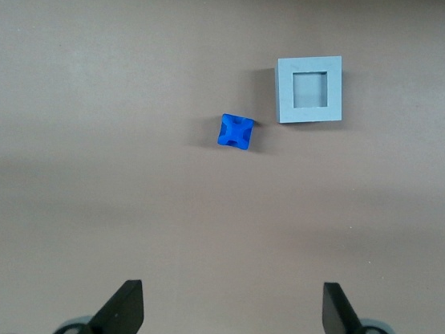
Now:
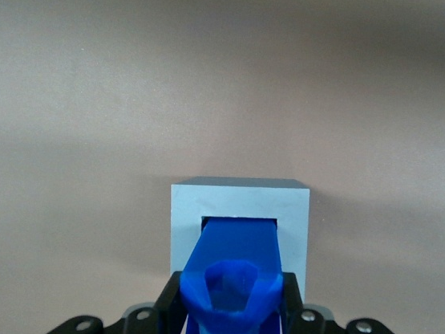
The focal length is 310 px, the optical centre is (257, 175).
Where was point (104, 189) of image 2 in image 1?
[224, 80]
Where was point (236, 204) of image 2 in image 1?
[306, 65]
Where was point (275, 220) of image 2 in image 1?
[324, 72]
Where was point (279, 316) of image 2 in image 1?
moved
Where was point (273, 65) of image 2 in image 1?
[310, 0]
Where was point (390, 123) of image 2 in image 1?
[375, 27]
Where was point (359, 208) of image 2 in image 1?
[362, 77]
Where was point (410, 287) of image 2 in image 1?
[392, 118]
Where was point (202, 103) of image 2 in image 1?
[273, 26]
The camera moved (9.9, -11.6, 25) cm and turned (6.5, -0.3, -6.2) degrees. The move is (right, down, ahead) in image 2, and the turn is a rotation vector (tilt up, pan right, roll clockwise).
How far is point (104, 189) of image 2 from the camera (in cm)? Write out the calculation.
Same point in image 1: (224, 80)
Lens distortion: small
Without the rotation = (224, 80) rotated by (-6.5, 0.3, 6.2) degrees = (235, 115)
Parallax in x = 235 - 104 = 131 px
Pixels from centre = 235 - 257 = -22 px
Depth = (focal length * move right - pixels from centre * move ahead) / parallax = (310 * 9.9 - (-22) * 25) / 131 = (3069 - (-550)) / 131 = 3619 / 131 = 27.6 cm
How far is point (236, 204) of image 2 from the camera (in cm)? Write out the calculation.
Same point in image 1: (306, 65)
Lens distortion: small
Without the rotation = (306, 65) rotated by (-6.5, 0.3, 6.2) degrees = (315, 109)
Parallax in y = 109 - 204 = -95 px
Pixels from centre = 109 - 175 = -66 px
Depth = (focal length * move down - pixels from centre * move ahead) / parallax = (310 * (-11.6) - (-66) * 25) / (-95) = (-3596 - (-1650)) / (-95) = -1946 / (-95) = 20.5 cm
